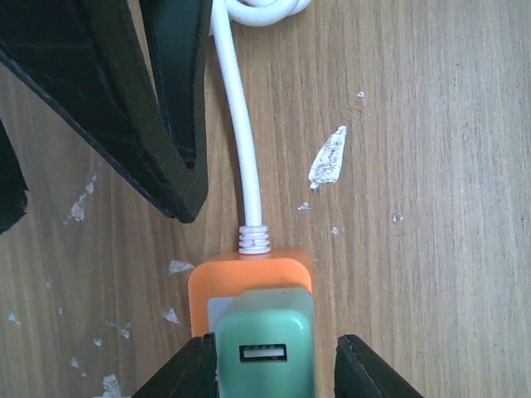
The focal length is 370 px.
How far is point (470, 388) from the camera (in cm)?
16.2
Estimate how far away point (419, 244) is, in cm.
16.1
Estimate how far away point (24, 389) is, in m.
0.19
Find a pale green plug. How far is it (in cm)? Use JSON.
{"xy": [265, 333], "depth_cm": 9.4}
